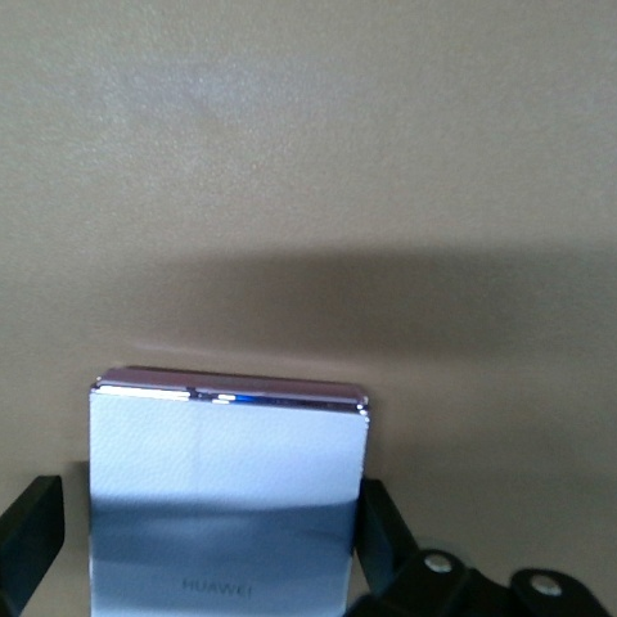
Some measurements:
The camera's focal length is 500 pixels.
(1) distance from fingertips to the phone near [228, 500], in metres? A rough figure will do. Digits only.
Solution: 0.03
